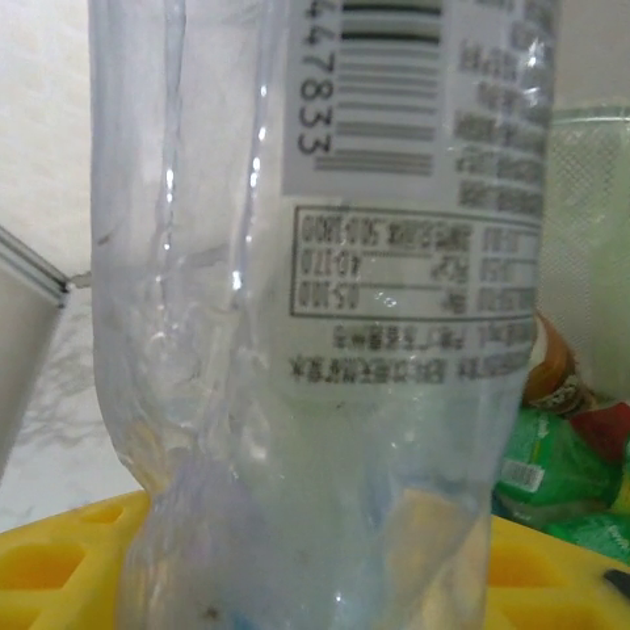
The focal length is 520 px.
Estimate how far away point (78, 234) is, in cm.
76.0
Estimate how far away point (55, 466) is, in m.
0.654
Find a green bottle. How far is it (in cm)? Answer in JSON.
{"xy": [549, 466], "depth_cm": 32.1}
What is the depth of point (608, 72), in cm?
43.3
